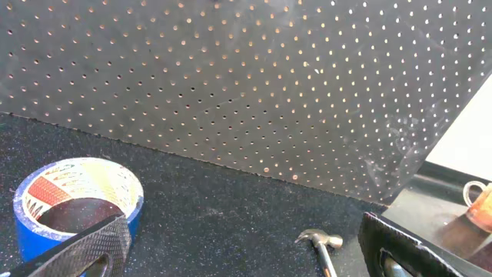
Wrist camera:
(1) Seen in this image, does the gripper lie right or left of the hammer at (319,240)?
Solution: left
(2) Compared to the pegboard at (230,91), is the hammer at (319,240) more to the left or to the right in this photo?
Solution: right
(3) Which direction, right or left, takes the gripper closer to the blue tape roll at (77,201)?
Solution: left
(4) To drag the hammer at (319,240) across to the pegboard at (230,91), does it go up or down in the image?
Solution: up
